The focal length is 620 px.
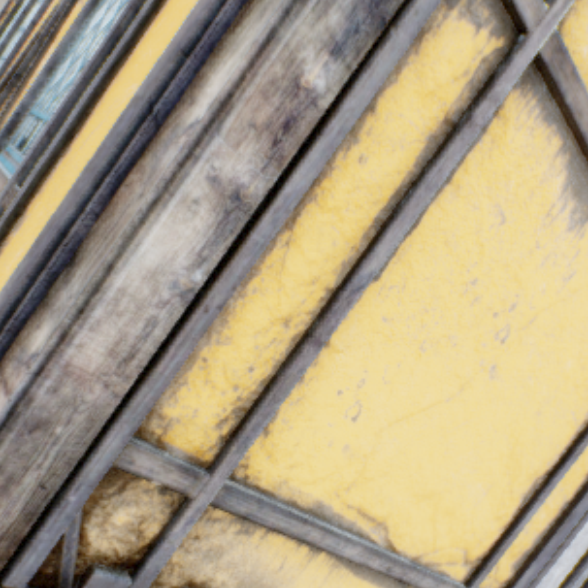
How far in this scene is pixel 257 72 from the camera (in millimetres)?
1672

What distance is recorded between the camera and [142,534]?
1915 mm

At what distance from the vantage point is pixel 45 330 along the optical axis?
1648 millimetres

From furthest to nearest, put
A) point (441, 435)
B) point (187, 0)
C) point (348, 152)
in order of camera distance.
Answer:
1. point (441, 435)
2. point (187, 0)
3. point (348, 152)

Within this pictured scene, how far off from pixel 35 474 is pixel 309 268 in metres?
0.99

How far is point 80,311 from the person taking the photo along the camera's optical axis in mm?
1615

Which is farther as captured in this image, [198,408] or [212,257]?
[198,408]

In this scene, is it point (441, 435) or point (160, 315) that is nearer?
point (160, 315)

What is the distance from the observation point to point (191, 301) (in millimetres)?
1764

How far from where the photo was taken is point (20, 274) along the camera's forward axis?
181 cm

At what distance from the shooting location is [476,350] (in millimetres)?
2437

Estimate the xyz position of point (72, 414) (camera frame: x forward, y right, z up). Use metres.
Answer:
(1.68, -0.61, -0.34)

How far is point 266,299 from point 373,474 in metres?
0.93

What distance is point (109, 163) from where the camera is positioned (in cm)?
178

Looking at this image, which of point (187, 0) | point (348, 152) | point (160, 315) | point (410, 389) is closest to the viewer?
point (160, 315)

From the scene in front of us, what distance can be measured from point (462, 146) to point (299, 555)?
159 centimetres

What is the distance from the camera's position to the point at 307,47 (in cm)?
172

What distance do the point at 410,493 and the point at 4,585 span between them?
157cm

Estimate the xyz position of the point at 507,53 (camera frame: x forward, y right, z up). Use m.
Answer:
(2.05, 0.66, 0.72)

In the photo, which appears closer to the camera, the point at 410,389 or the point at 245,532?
the point at 245,532

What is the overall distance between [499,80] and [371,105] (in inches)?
17.9

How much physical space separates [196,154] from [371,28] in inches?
23.4

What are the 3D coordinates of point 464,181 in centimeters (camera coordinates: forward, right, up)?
(213, 56, 35)
